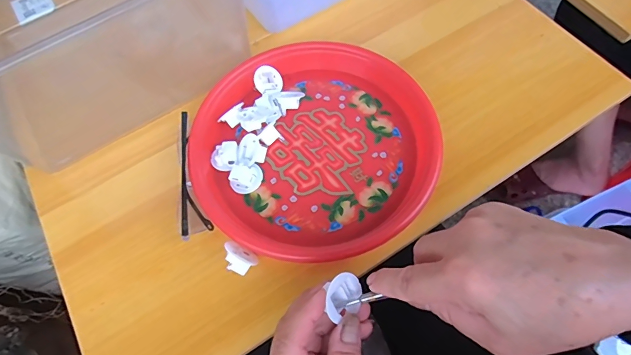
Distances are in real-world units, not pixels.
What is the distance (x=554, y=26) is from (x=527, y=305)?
0.407 metres

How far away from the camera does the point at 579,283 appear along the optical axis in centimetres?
17.8

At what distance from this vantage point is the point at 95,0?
1.740ft

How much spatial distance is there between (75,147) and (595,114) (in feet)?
1.826

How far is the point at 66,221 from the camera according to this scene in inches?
14.86

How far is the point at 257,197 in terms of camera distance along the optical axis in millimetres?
375

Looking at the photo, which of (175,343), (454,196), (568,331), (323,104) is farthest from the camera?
(323,104)

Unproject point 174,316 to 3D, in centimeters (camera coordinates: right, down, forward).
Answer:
(-12.3, 12.1, 33.6)

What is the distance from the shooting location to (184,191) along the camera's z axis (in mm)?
356

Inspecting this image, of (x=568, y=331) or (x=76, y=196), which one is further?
(x=76, y=196)

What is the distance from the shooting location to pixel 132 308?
33.9 centimetres

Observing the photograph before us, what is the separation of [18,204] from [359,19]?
44.1 centimetres

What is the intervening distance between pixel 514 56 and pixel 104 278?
0.497 metres

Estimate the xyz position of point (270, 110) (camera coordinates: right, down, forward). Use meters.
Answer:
(-0.047, -0.070, 0.404)

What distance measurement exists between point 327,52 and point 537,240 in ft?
0.984

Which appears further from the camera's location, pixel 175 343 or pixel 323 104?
pixel 323 104

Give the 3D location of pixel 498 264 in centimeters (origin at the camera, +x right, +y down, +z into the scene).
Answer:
(8.8, 4.2, 18.7)

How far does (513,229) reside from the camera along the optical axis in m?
0.204

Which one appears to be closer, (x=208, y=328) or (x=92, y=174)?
(x=208, y=328)

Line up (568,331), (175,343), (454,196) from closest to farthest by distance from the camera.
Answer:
(568,331) < (175,343) < (454,196)

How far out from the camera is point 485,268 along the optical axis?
18.7cm

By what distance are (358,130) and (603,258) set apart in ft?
0.829

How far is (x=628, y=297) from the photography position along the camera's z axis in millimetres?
177
